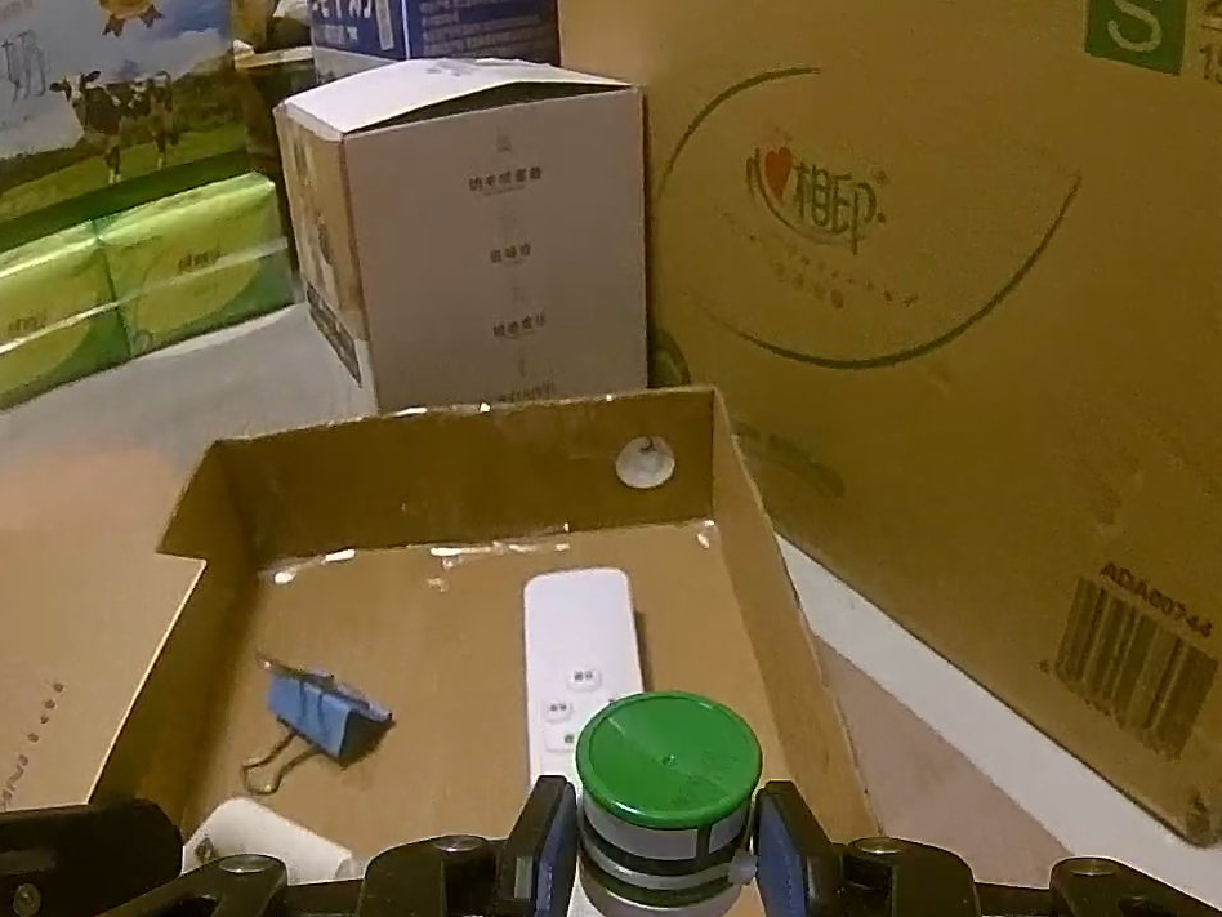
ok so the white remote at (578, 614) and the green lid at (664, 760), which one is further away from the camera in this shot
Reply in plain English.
The white remote is farther.
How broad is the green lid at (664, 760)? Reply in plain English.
26 millimetres, roughly.
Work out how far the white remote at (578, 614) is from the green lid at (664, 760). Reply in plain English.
That's roughly 211 millimetres.
